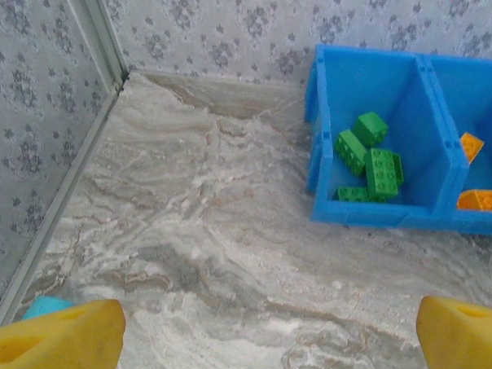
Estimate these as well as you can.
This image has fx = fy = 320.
Operator: Looking at this image, is the green brick near <370, 129> to the left of the gripper?
[a] Yes
[b] No
Robot: b
Operator: Would the fingertips move past the green cube near <350, 148> with the gripper advancing 80 cm?
[a] No
[b] Yes
Robot: b
Operator: Tell me if the fingertips are on the left or right side of the green cube near <350, 148> as seen in the image.
[a] left
[b] right
Robot: a
